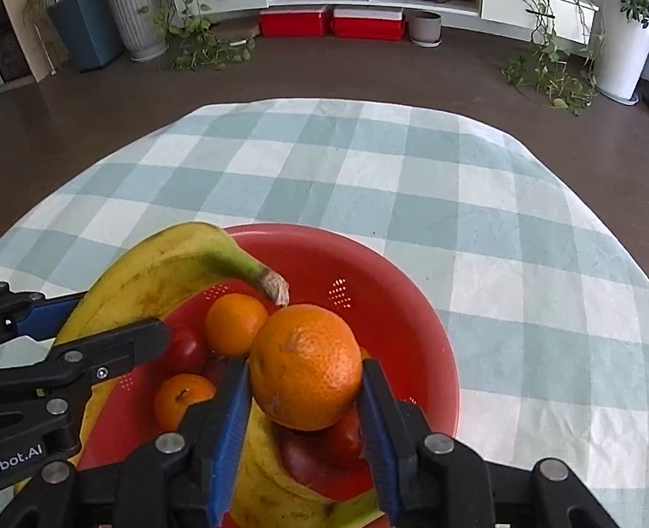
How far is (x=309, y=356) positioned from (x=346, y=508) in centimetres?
6.1

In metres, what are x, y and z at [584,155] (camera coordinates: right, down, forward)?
(0.913, -0.381, 1.118)

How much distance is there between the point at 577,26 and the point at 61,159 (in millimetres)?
2264

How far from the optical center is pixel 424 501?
0.06m

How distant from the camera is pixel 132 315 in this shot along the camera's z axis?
150 millimetres

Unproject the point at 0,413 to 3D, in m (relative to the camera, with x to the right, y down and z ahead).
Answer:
(-0.091, 0.042, 0.077)

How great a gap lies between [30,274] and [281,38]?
6.180ft

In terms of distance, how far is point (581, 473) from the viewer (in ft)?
0.56

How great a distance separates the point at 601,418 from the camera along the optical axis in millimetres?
190

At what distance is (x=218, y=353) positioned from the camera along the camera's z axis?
0.22 meters

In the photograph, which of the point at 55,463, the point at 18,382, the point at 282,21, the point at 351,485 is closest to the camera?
the point at 55,463

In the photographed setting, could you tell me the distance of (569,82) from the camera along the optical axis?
130.7cm

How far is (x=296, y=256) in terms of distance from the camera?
228 mm

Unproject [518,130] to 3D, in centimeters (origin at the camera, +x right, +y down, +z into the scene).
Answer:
(68.2, -46.7, 119.9)

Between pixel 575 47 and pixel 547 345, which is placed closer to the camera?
pixel 547 345

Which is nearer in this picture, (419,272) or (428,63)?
(419,272)

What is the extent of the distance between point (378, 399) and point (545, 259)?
237 mm

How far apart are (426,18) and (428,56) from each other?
0.658ft

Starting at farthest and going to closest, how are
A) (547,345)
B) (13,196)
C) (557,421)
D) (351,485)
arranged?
1. (13,196)
2. (547,345)
3. (557,421)
4. (351,485)

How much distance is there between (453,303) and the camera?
0.25m

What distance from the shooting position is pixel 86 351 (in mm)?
116

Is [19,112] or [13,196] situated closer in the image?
[13,196]

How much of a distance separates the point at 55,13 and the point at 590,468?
2.69 metres
